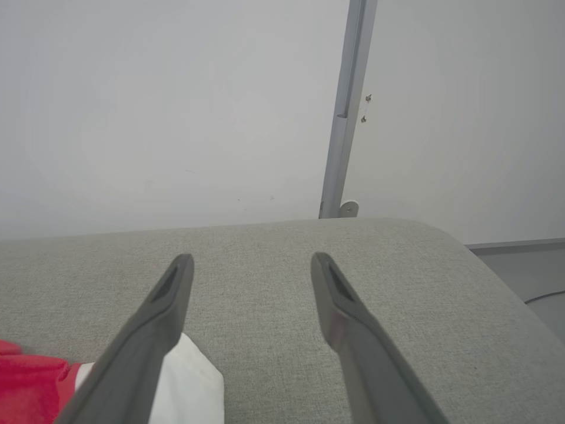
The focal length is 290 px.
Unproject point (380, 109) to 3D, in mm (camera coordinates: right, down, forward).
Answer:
(181, -191, 561)

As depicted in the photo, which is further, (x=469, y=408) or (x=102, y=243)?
(x=102, y=243)

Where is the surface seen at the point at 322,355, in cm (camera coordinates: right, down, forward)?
(3.3, 11.8, 24.2)

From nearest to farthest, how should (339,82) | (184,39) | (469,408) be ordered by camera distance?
(469,408), (184,39), (339,82)

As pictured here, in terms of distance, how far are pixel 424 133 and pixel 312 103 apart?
10.02 inches

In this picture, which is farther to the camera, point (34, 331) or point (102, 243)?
point (102, 243)

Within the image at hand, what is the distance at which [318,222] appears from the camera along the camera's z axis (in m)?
0.415

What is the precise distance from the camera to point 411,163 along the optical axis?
2.105ft

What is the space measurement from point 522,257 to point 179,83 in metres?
0.985

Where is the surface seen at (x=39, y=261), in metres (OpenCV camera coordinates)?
(-0.296, 0.061, 0.315)

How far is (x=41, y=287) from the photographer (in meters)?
0.280

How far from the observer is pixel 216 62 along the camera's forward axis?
431mm

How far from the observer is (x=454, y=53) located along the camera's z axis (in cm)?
54.1

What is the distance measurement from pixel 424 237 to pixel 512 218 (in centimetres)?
56.7

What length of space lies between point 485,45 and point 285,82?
14.81 inches

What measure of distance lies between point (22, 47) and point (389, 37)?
1.857 feet

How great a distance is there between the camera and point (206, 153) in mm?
504

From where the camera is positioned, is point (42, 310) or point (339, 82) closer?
point (42, 310)

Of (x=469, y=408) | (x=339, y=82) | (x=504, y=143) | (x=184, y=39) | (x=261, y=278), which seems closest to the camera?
(x=469, y=408)

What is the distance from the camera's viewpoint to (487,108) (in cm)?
61.5

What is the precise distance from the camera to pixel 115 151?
1.505ft

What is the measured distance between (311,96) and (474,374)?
426 millimetres

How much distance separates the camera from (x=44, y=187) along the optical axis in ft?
1.502
